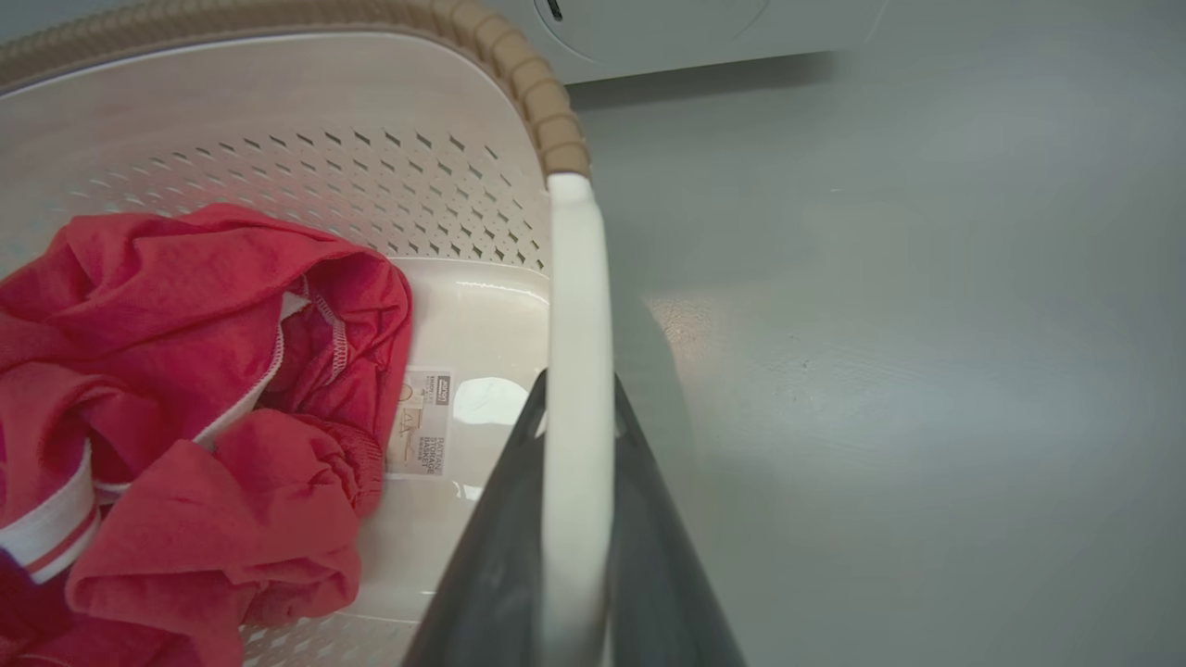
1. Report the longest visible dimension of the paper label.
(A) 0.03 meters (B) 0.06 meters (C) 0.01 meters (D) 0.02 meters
B
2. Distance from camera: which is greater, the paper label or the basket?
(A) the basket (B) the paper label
B
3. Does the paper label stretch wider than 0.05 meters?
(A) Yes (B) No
B
